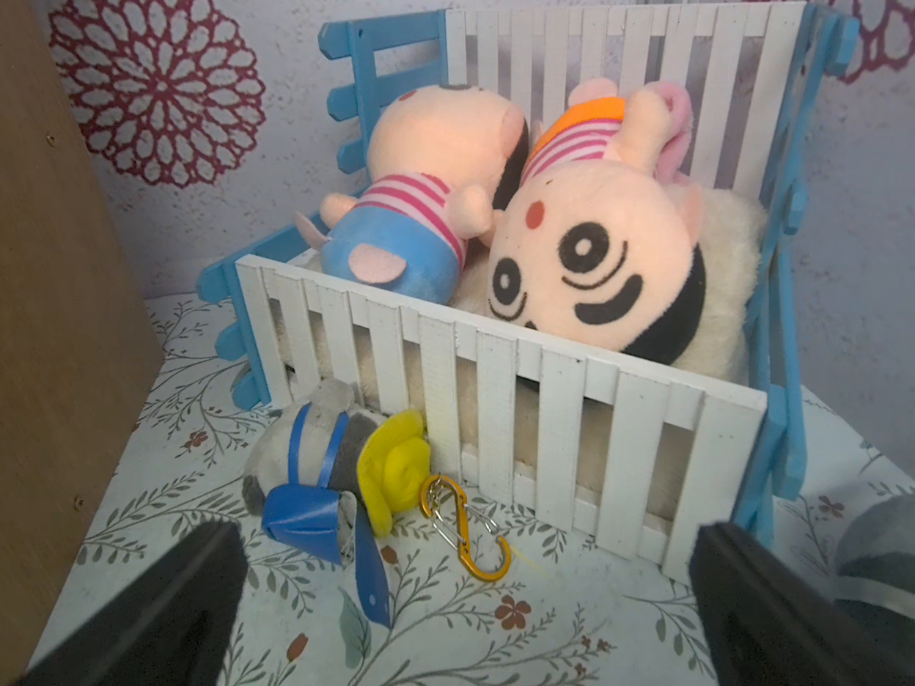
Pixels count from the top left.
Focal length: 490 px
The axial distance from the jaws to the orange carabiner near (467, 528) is 4 in.
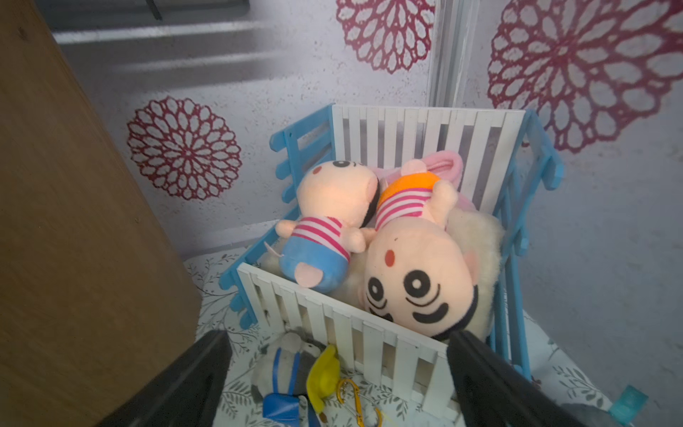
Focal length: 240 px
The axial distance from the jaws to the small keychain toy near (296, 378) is 3 in.
